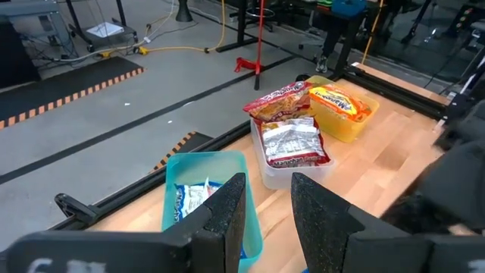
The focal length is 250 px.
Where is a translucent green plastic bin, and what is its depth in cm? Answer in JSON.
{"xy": [192, 166], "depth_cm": 42.7}
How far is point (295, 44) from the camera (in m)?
3.22
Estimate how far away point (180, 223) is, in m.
0.06
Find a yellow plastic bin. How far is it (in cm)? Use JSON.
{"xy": [342, 128], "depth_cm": 55.2}
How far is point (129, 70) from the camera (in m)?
2.33
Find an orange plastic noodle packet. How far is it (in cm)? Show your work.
Position in the image: (283, 105)
Opposite edges: (254, 118), (308, 94)
Span in pixels = √((308 - 254)² + (118 - 94)²) = 59 px
True span ≈ 10.9 cm
Depth = focal length × true span / span in pixels = 250 × 10.9 / 59 = 46.2 cm
